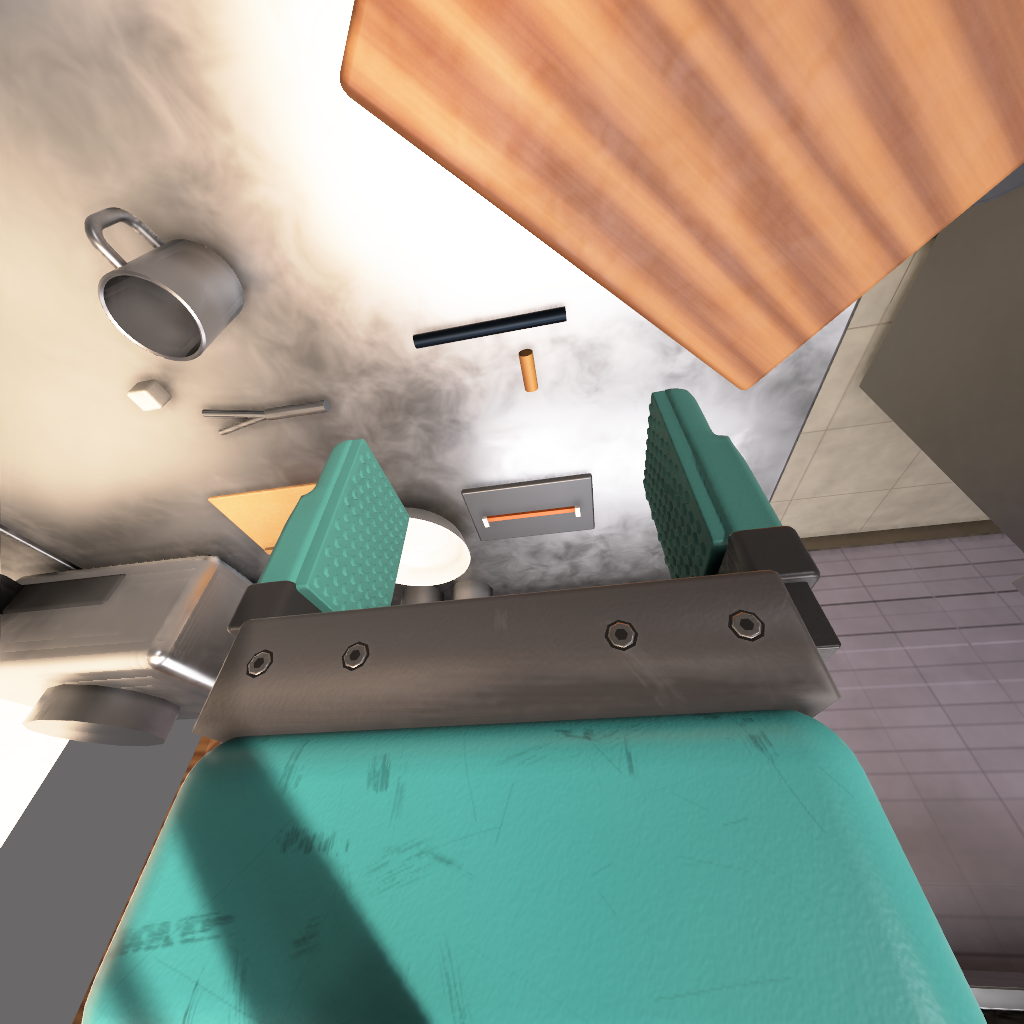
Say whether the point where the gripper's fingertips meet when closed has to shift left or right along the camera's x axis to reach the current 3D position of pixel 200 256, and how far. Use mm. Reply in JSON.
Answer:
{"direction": "left", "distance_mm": 309}

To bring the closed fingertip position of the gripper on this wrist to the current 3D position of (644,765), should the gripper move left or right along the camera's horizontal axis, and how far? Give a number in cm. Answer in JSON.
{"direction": "right", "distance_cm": 1.6}

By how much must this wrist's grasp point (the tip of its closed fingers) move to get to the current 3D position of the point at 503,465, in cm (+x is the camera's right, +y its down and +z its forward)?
(-1.4, -5.9, 51.6)

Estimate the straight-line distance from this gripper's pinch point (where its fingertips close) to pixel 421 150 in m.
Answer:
0.373

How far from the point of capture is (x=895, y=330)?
1.295m

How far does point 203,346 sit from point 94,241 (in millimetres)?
99

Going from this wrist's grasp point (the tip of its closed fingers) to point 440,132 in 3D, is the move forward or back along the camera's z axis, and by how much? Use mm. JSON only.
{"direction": "forward", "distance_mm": 203}

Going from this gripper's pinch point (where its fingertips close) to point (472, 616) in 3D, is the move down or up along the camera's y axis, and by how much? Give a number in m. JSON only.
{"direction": "down", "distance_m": 0.033}

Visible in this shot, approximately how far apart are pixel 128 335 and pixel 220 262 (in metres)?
0.115

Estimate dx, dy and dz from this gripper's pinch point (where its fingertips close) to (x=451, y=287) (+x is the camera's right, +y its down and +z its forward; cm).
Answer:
(-6.7, -23.2, 31.4)

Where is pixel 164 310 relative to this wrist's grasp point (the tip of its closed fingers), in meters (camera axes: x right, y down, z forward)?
(-0.369, -0.198, 0.298)

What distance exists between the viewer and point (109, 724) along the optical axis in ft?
2.379

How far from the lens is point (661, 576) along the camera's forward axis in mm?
898

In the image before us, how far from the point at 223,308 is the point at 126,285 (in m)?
0.078

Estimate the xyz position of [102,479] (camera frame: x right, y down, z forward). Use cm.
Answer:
(-68.5, -5.4, 67.5)

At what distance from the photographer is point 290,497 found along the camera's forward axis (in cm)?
69.5

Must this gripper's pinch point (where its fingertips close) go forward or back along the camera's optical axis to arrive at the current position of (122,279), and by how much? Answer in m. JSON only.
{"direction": "forward", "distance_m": 0.246}

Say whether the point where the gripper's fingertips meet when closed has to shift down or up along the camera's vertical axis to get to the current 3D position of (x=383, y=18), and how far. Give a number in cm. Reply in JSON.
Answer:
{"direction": "up", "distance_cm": 33.7}

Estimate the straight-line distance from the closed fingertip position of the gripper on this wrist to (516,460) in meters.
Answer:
0.512

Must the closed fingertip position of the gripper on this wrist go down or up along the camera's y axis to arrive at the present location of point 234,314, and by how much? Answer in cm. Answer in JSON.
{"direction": "up", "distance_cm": 20.0}
